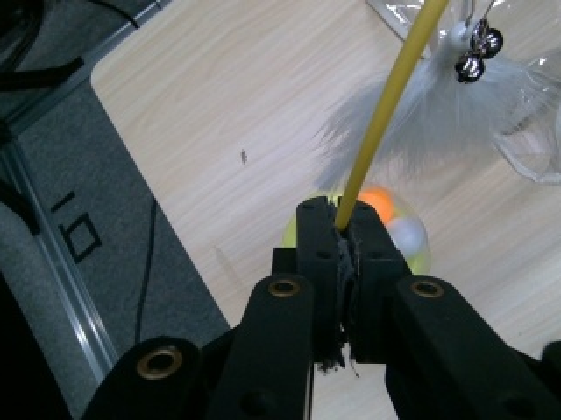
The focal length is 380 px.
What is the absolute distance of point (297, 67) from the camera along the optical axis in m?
0.42

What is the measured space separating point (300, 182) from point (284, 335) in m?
0.35

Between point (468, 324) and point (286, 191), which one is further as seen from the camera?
point (286, 191)

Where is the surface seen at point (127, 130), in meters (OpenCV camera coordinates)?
(-0.184, -0.096, 0.467)

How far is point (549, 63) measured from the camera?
1.146 ft

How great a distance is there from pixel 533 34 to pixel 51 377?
139.3 cm

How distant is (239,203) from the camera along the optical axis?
0.42 meters

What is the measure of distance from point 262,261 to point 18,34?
1.51 meters

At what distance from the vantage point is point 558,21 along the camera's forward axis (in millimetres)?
353

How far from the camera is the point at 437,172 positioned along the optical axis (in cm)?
36.8

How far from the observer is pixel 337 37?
409 millimetres

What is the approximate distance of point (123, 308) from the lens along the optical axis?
1.17 m

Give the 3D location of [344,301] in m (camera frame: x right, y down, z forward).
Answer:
(0.016, 0.022, 0.091)

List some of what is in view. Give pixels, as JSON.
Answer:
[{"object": "orange ball", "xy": [377, 203]}]

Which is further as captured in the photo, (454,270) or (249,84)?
(249,84)

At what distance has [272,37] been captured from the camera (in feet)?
1.41

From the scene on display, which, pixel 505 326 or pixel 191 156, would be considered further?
pixel 191 156

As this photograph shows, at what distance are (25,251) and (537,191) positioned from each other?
56.40 inches
